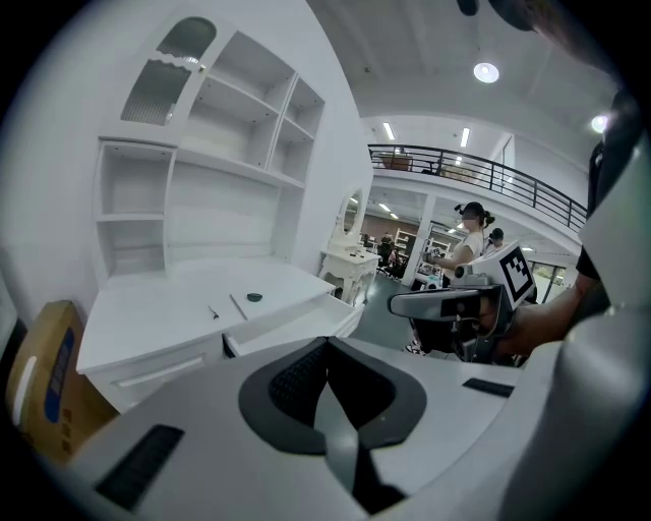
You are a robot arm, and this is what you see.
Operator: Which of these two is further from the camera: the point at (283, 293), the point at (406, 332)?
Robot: point at (406, 332)
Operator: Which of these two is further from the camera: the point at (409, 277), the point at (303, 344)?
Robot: point at (409, 277)
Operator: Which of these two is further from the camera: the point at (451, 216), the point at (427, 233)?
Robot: point at (451, 216)
